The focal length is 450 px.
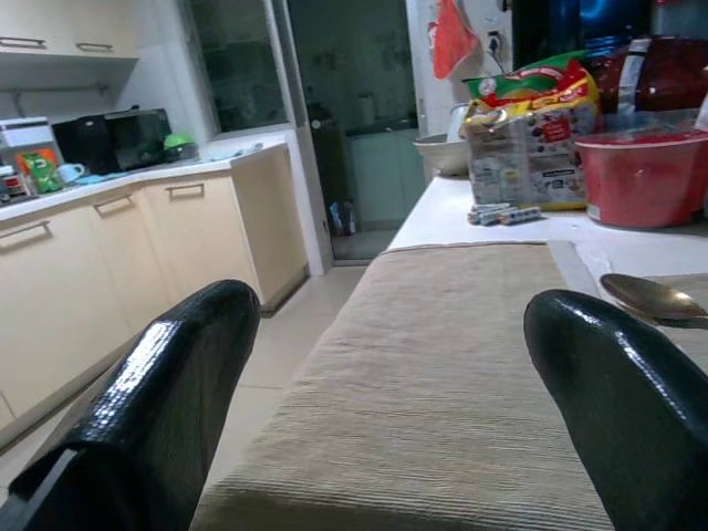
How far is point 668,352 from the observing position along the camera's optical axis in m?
0.07

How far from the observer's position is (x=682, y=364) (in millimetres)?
65

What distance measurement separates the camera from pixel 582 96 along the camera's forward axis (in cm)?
47.6

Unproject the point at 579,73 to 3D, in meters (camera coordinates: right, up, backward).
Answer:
(0.249, 0.217, -0.498)

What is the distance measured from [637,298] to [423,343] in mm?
145

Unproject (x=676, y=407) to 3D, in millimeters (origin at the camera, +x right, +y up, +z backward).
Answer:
(44, -20, -61)

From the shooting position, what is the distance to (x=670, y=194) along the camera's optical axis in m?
0.40

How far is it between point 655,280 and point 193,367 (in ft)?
1.16

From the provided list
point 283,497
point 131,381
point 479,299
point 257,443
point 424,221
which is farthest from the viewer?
point 424,221

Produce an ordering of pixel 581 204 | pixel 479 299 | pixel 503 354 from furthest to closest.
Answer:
pixel 581 204, pixel 479 299, pixel 503 354

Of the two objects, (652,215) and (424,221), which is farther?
(424,221)

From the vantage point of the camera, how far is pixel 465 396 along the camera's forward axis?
237mm

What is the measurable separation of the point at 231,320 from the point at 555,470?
16.2 centimetres

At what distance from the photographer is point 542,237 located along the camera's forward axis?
0.45 metres

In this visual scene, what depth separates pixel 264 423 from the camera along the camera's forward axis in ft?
0.79

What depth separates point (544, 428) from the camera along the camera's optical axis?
20.6cm

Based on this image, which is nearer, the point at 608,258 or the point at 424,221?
the point at 608,258

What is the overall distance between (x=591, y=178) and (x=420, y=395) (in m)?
0.33

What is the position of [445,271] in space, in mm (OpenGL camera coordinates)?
(77, -6, -400)

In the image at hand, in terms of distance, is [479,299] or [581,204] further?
[581,204]

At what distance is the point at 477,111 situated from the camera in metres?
0.54

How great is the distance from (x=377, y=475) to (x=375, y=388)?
2.49 inches

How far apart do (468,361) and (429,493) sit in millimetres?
99
